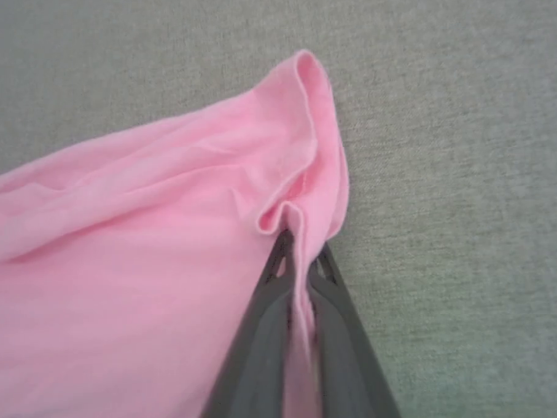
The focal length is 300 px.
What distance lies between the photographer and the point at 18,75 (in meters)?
0.201

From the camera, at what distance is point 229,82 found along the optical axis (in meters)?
0.143

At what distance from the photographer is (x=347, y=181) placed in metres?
0.109

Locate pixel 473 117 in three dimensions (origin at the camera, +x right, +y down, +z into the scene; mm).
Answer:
(72, -33, 108)

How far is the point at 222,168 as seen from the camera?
0.122 metres

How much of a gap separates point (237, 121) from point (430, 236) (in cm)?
8.6

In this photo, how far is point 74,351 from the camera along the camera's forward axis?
0.126m

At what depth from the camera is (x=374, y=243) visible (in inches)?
4.30

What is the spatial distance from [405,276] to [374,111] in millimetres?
64

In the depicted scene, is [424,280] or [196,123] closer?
[424,280]

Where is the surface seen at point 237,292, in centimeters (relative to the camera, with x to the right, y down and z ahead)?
(-1.5, 3.1, 11.2)

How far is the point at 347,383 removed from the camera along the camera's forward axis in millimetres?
56

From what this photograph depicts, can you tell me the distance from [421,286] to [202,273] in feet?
0.260

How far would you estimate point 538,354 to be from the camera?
0.089 m

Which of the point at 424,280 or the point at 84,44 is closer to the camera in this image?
the point at 424,280

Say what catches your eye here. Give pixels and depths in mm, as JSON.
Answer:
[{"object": "garment", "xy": [111, 235], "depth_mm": 129}]

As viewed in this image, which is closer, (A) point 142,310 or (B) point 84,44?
(A) point 142,310

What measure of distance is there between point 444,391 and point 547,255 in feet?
0.182
